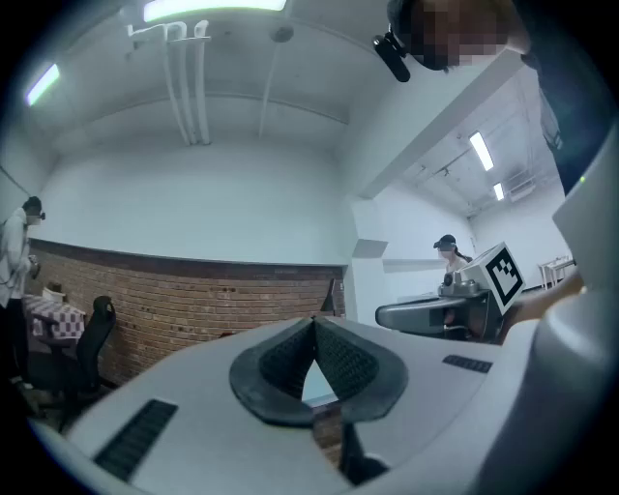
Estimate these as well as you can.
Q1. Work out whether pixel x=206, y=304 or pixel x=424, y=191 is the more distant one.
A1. pixel x=424, y=191

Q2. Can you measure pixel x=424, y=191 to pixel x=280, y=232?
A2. about 305 cm

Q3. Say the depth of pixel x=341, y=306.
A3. about 140 cm

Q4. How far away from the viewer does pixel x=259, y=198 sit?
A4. about 134 cm

